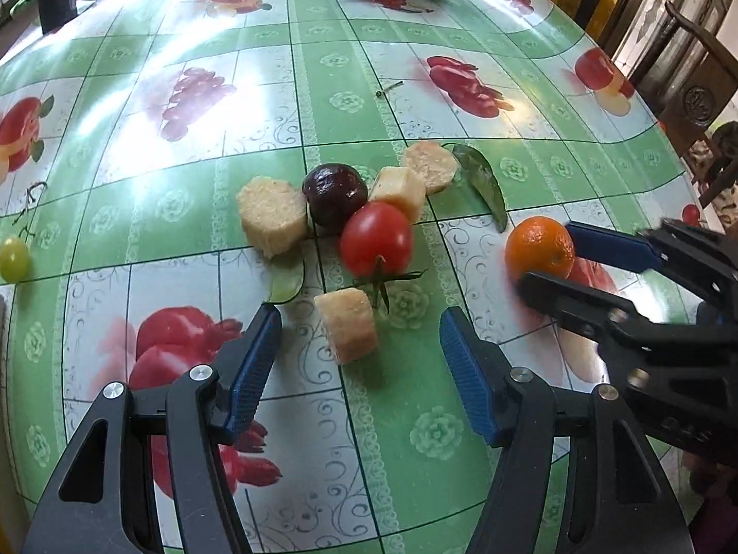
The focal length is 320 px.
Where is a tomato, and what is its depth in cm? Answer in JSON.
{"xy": [379, 229], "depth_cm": 12.2}
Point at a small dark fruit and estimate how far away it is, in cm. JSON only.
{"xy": [336, 191], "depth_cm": 13.4}
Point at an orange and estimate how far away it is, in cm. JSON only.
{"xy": [539, 245], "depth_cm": 12.4}
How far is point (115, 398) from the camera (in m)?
0.06
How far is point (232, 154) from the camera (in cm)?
16.6
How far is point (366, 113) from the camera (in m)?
0.19
